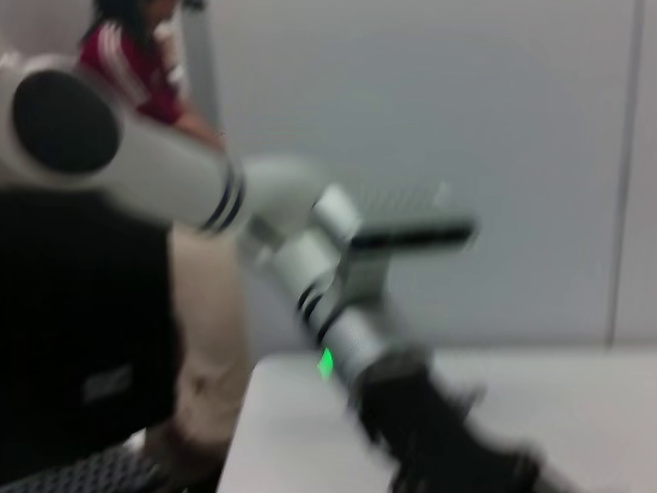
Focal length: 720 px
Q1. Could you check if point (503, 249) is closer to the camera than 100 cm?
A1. yes

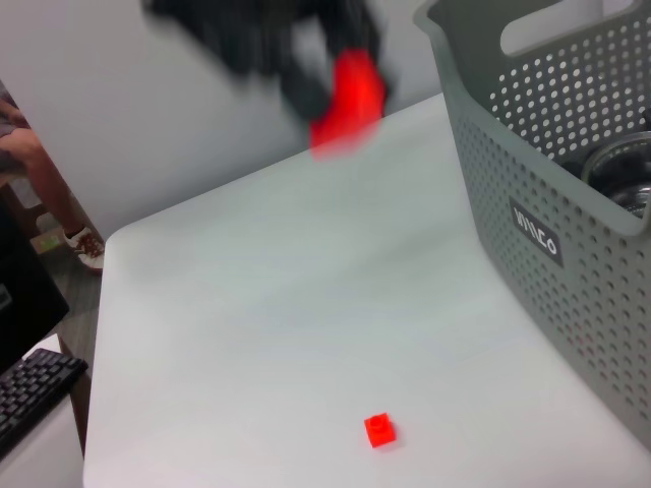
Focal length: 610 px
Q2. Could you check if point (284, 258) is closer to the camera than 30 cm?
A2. no

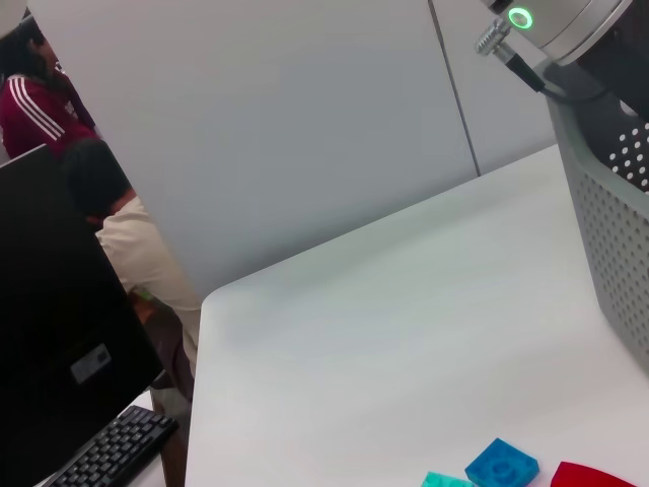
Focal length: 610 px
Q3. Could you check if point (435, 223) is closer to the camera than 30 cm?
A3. no

